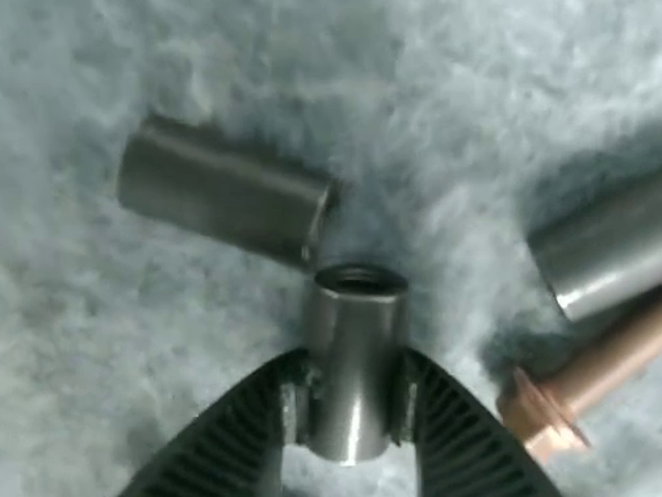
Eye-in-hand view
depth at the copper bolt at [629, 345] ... 10.1 cm
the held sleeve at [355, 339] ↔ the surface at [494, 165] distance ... 3.9 cm
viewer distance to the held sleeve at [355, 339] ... 10.1 cm
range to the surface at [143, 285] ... 11.8 cm
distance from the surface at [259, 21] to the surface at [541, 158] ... 5.3 cm
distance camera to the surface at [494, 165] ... 10.3 cm
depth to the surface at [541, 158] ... 10.2 cm
